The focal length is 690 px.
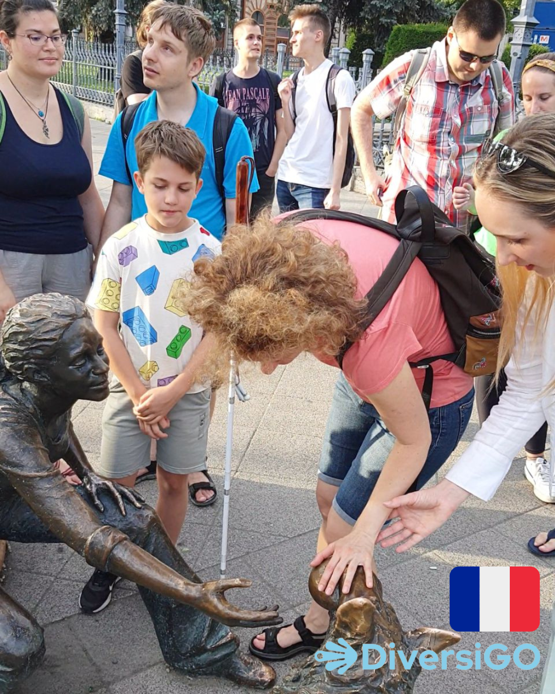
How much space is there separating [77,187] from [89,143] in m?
0.35

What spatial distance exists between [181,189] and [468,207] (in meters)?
1.86

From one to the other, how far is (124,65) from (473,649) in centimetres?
381

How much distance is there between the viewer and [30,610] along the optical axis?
2.75 meters

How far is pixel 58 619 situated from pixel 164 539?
0.74 m

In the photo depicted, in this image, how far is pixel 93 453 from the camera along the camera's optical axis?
3.87 m

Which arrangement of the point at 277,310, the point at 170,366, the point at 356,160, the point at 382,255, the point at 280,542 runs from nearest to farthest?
the point at 277,310 → the point at 382,255 → the point at 170,366 → the point at 280,542 → the point at 356,160

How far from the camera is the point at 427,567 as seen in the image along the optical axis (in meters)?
3.18

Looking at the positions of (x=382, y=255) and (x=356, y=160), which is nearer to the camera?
(x=382, y=255)

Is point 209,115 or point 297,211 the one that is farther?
point 209,115

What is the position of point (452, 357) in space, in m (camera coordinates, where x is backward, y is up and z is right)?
(-2.20, -0.03, 0.56)

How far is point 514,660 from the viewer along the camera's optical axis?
2.68 m

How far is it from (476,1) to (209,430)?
9.45 ft

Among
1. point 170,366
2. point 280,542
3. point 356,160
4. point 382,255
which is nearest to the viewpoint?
point 382,255

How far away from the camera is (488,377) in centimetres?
365

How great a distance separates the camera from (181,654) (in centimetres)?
239

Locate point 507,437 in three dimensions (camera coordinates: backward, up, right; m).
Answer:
(-2.10, -0.28, 0.71)

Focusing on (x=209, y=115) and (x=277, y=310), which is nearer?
(x=277, y=310)

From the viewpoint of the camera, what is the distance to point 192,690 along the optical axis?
8.00 feet

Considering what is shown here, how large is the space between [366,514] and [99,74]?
1627 centimetres

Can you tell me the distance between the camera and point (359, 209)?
9.61 meters

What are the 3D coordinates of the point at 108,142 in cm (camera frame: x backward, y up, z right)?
(-326, 97, -80)

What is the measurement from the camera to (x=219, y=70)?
13758 mm
